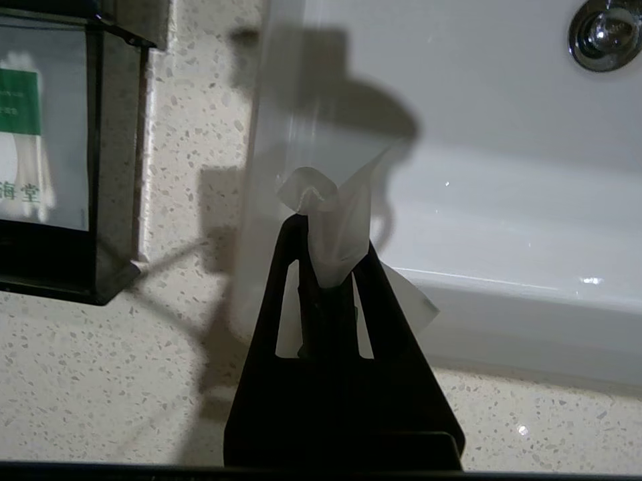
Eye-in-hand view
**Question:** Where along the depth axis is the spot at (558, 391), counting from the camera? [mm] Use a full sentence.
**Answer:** Judging by eye, the spot at (558, 391) is 261 millimeters from the camera.

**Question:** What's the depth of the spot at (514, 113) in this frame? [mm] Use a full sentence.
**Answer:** Relative to the camera, the spot at (514, 113) sits at a depth of 360 millimeters.

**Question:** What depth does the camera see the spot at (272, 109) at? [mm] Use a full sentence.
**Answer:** From the viewpoint of this photo, the spot at (272, 109) is 252 millimeters away.

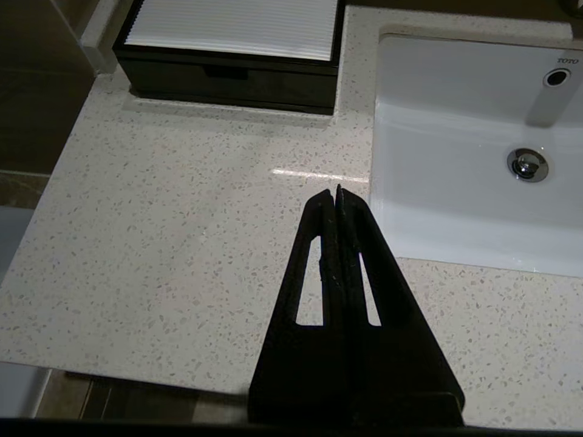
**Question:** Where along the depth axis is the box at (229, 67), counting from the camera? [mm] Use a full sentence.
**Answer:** Judging by eye, the box at (229, 67) is 385 millimeters from the camera.

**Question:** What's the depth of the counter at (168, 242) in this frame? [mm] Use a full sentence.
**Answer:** Relative to the camera, the counter at (168, 242) sits at a depth of 369 millimeters.

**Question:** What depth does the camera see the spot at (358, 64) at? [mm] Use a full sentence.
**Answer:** From the viewpoint of this photo, the spot at (358, 64) is 465 millimeters away.

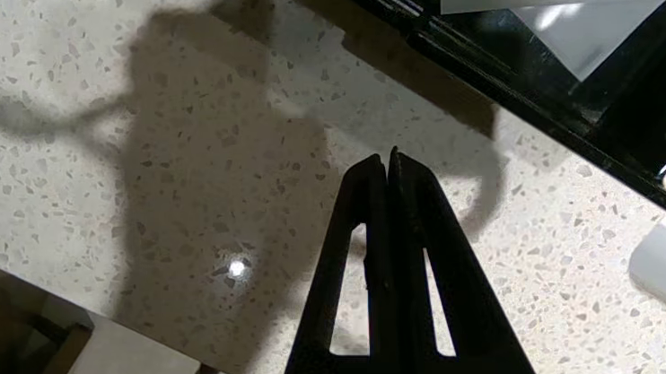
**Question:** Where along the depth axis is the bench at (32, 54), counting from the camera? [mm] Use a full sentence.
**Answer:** Judging by eye, the bench at (32, 54) is 204 millimeters from the camera.

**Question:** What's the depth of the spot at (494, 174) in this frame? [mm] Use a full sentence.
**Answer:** Relative to the camera, the spot at (494, 174) sits at a depth of 221 millimeters.

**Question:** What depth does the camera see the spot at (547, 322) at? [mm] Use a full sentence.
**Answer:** From the viewpoint of this photo, the spot at (547, 322) is 250 millimeters away.

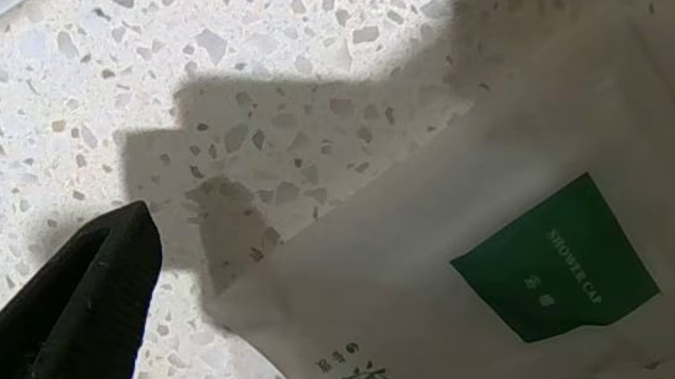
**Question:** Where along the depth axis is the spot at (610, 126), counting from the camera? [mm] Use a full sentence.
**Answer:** Judging by eye, the spot at (610, 126) is 144 millimeters from the camera.

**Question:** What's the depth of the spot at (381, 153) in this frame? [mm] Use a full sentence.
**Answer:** Relative to the camera, the spot at (381, 153) sits at a depth of 153 millimeters.

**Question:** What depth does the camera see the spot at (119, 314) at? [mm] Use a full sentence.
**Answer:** From the viewpoint of this photo, the spot at (119, 314) is 107 millimeters away.

